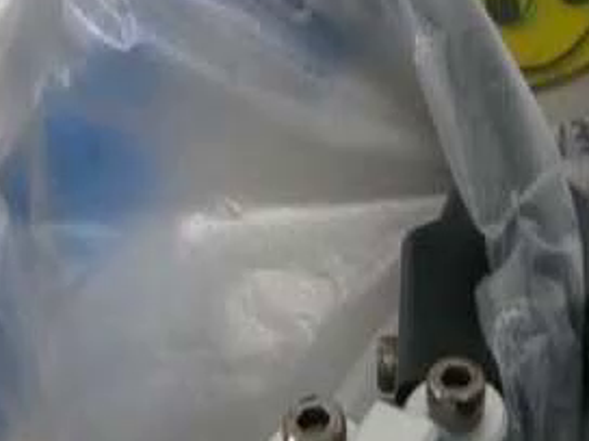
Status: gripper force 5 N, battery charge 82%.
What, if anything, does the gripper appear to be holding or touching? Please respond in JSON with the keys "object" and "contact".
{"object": "translucent plastic sheet or bag", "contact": "appears to be touching; a firm grasp cannot be confirmed"}
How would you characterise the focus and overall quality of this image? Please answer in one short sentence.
The image is soft and somewhat blurry, with little fine detail.
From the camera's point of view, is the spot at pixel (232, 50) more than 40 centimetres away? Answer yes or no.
No
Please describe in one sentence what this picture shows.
The picture is a close-up of crumpled, translucent plastic with blue areas, with a dark gripper part and metal socket-head bolts at the lower right and part of a yellow object in the upper right corner.
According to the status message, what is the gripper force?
5 N
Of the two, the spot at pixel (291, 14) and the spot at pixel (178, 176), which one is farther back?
The spot at pixel (178, 176)
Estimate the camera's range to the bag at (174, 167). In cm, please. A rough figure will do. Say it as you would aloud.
Eighteen centimetres
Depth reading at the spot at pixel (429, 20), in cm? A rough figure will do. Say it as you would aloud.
Eleven centimetres
